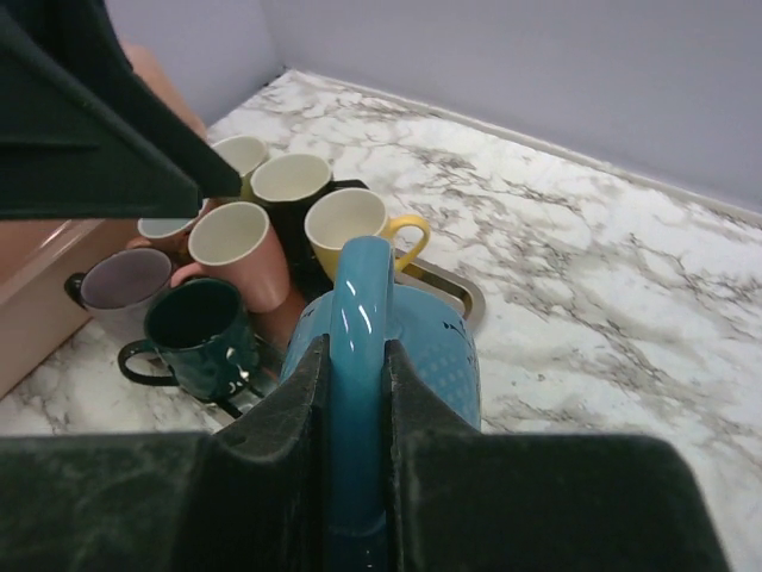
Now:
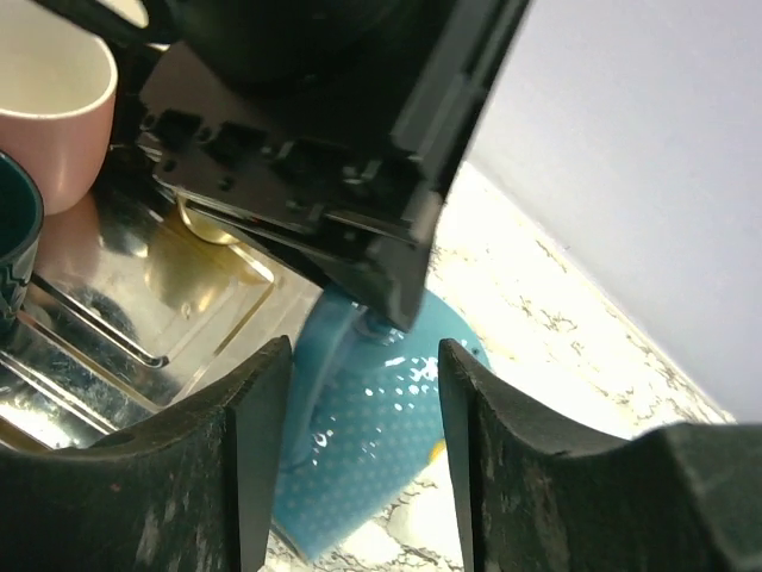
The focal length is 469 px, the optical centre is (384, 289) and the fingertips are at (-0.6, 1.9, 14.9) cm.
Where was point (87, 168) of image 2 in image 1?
[279, 276]
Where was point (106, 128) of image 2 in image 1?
[277, 250]
